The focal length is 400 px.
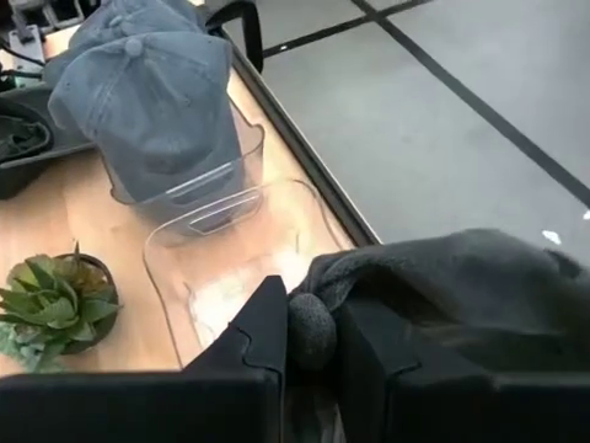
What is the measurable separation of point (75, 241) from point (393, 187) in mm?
1302

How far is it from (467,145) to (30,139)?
160.3 cm

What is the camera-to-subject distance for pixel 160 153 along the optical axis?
1.286 feet

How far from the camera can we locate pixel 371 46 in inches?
82.74

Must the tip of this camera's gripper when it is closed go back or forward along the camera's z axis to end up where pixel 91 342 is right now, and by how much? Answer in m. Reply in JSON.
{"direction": "forward", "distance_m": 0.257}

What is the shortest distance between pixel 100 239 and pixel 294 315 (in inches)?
17.92

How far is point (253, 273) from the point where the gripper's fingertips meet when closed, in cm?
34.0

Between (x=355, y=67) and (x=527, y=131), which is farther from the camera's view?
(x=355, y=67)

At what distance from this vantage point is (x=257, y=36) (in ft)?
2.39

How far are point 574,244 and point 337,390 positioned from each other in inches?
64.79

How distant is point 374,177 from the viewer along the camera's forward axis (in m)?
1.61

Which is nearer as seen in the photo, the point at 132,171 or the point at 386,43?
the point at 132,171

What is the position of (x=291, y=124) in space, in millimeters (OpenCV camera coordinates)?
(-5, -133, 548)

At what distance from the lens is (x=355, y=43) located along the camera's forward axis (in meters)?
2.12

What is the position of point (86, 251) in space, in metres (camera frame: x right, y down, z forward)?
(-0.254, 0.037, 0.464)

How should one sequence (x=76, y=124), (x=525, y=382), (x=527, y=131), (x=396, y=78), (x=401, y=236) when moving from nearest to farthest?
(x=525, y=382)
(x=76, y=124)
(x=401, y=236)
(x=527, y=131)
(x=396, y=78)

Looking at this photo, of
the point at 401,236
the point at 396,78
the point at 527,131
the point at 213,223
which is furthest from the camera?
the point at 396,78

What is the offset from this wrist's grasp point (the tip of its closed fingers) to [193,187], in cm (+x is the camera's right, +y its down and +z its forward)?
(-10.9, -5.4, 29.8)

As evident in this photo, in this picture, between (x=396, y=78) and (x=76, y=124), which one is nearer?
(x=76, y=124)

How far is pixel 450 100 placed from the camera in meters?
1.85

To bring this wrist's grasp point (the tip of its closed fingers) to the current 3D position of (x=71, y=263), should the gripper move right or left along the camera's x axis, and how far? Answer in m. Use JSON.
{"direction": "left", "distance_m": 0.203}

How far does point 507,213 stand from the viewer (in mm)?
1507

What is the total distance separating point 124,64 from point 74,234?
0.23 m

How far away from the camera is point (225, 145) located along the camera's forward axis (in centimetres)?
45.3

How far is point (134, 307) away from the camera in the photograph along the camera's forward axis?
0.42m

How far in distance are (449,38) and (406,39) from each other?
0.22 metres

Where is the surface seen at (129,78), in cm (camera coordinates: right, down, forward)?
(-16.3, -14.1, 37.7)
